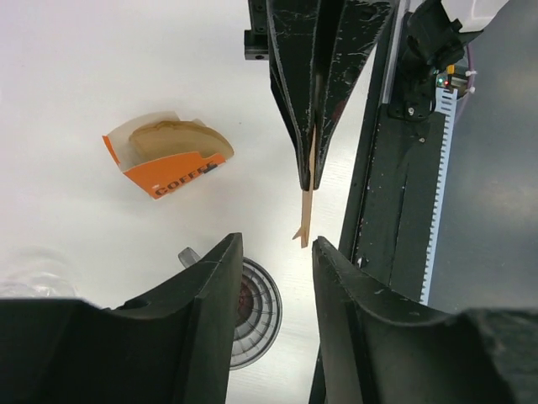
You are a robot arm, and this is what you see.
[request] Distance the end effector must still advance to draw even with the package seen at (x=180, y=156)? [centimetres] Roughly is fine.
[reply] About 24 cm
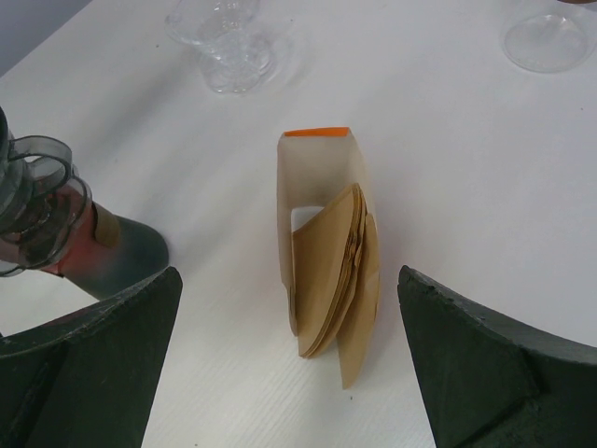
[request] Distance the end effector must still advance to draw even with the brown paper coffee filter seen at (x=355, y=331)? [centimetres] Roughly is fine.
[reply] About 4 cm
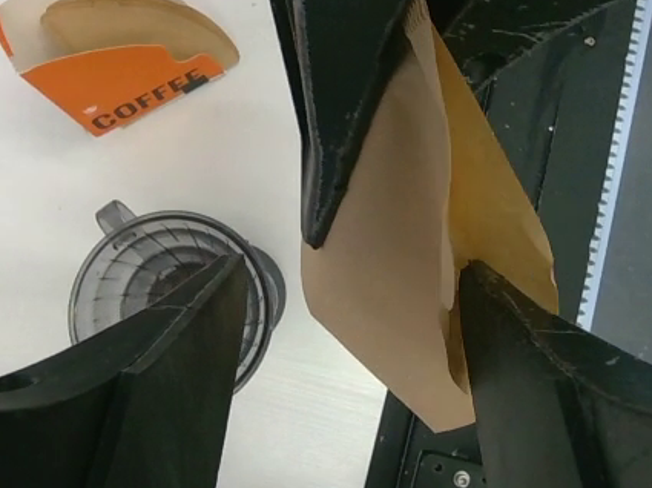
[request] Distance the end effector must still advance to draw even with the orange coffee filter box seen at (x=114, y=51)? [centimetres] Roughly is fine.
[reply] About 27 cm
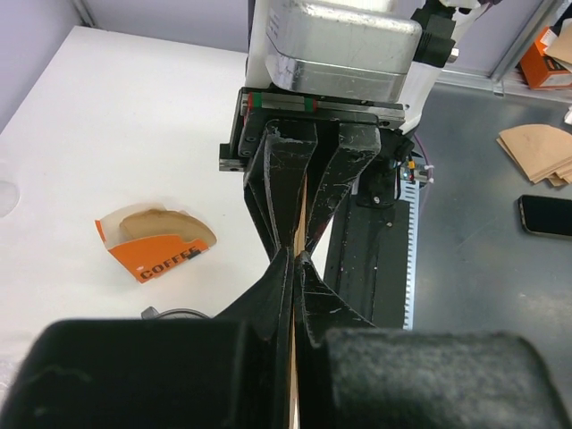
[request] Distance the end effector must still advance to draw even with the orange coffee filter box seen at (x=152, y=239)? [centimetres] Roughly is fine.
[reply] About 22 cm
